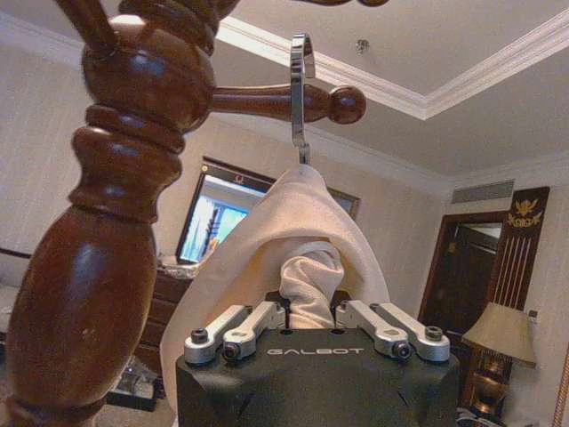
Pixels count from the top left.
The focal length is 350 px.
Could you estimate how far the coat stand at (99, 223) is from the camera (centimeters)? 22.3 cm
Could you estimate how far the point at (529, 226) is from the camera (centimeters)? 265.4 cm
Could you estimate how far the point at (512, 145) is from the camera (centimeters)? 266.9 cm
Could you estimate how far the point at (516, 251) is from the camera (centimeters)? 268.9 cm
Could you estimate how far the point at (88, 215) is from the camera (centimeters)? 22.4 cm
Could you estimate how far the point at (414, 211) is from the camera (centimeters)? 372.5 cm
